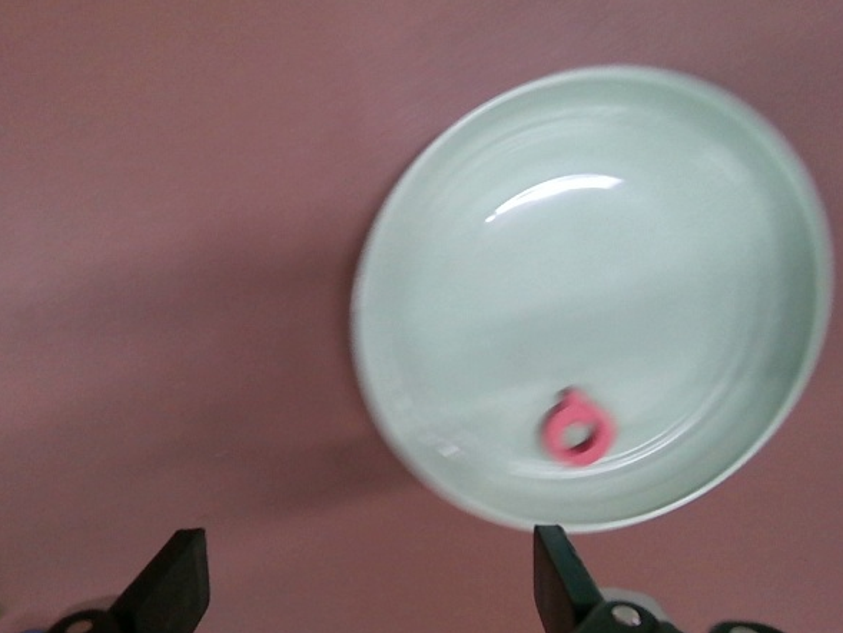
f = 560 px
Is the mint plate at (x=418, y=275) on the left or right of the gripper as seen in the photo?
Going by the photo, right.
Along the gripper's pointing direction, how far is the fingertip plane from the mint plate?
3.6 inches from the fingertips.
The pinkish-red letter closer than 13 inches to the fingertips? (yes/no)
yes
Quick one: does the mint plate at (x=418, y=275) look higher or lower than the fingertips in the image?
In the image, the mint plate at (x=418, y=275) appears higher than the fingertips.
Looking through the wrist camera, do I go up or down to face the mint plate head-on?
Shift up, then it points at the mint plate.
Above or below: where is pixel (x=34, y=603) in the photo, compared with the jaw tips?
Pixel (x=34, y=603) appears below the jaw tips in the photo.
